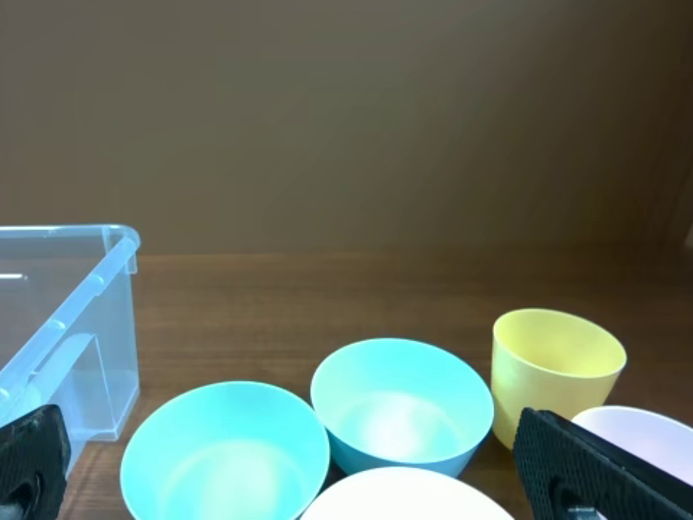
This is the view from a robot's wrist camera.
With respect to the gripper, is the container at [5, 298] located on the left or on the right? I'm going with left.
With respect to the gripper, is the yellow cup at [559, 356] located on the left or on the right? I'm going with right.
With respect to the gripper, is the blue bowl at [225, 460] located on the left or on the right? I'm going with left.
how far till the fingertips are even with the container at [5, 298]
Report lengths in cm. The container at [5, 298] is 23.8 centimeters ahead.
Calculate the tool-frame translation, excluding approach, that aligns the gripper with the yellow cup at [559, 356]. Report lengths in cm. Shift 18.4 centimeters right and 13.3 centimeters down.
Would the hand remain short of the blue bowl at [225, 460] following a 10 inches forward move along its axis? no
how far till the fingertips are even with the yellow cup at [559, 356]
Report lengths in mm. Approximately 207 millimeters.
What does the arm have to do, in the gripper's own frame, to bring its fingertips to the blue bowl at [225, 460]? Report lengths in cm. It's 5.4 centimeters left, 18.5 centimeters down and 15.9 centimeters forward.
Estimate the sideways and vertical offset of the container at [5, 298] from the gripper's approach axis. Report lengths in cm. To line the gripper up with the container at [5, 298] in its own frame, it should move 23.1 centimeters left and 10.5 centimeters down.
